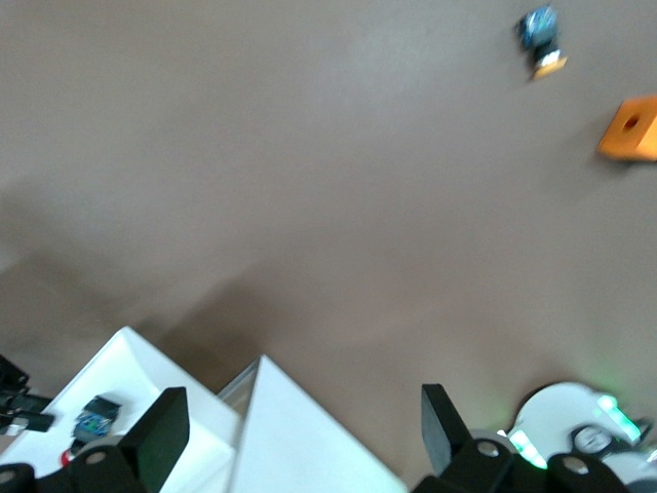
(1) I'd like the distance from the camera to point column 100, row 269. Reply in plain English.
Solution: Looks like 0.583 m.
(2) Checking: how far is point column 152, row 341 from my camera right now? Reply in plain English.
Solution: Maybe 0.614 m.
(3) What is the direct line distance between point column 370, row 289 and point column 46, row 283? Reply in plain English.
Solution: I'd say 0.483 m.
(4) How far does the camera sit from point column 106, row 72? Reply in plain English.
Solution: 0.519 m.
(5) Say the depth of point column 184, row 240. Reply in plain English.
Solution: Roughly 0.578 m from the viewpoint.
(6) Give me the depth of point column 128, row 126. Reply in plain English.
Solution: I'd estimate 0.537 m.
